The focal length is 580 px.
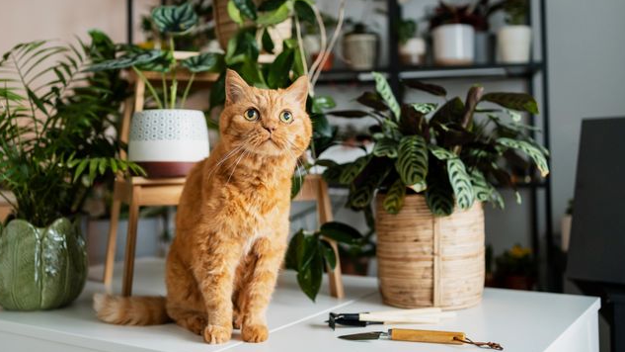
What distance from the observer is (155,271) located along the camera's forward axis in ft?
5.77

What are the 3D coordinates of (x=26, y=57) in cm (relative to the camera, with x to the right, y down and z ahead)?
(-123, -51, 248)

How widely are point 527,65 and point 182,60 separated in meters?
1.75

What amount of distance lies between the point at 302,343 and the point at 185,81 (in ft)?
2.68

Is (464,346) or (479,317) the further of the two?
(479,317)

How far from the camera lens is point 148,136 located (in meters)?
1.27

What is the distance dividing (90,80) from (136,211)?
45cm

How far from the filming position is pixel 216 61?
137 centimetres

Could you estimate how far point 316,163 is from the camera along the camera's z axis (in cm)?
134

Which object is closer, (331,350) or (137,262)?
(331,350)

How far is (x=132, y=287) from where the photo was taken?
1452 mm

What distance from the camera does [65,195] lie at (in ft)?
4.67

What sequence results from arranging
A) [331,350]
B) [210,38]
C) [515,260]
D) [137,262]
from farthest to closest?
[210,38]
[515,260]
[137,262]
[331,350]

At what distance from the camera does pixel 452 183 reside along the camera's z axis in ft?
3.65

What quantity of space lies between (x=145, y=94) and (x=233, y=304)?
2.90ft

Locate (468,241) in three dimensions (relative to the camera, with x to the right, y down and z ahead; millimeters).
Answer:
(327, 137, 1214)

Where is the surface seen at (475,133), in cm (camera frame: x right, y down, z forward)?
(34, -9, 120)

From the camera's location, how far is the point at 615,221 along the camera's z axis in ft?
4.14

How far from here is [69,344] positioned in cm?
102

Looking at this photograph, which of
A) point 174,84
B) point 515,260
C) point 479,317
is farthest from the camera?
point 515,260

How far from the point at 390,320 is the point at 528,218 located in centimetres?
196

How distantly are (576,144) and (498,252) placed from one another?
2.06 feet

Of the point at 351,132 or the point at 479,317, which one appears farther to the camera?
the point at 351,132
